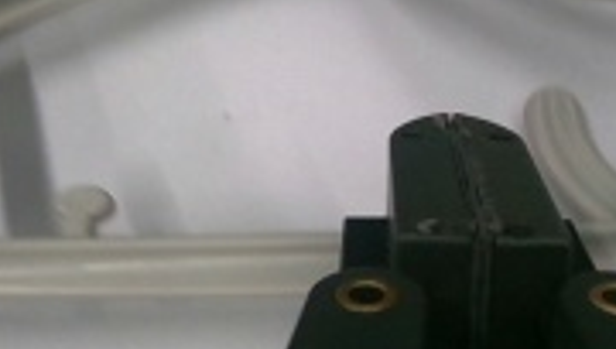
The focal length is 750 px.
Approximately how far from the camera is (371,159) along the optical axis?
15.2cm

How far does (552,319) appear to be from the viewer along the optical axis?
71 mm

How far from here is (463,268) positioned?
0.075 metres

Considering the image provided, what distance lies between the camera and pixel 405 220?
0.079m

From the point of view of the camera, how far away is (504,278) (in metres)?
0.074

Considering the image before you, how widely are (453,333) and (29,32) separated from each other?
14.2cm

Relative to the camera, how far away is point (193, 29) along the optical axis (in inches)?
6.84

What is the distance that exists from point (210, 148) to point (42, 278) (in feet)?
0.133

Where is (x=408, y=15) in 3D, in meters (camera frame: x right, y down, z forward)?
(0.023, -0.036, 0.166)

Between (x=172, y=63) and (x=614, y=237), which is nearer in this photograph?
(x=614, y=237)

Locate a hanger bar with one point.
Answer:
(162, 261)

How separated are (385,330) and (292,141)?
0.093 meters

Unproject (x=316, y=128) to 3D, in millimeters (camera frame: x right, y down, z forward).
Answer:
(2, -10, 157)

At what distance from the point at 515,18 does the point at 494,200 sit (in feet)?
0.302

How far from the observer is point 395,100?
0.157 meters

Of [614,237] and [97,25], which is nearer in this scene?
[614,237]

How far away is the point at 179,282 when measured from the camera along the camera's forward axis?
5.50 inches

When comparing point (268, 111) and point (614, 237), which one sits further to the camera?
point (268, 111)
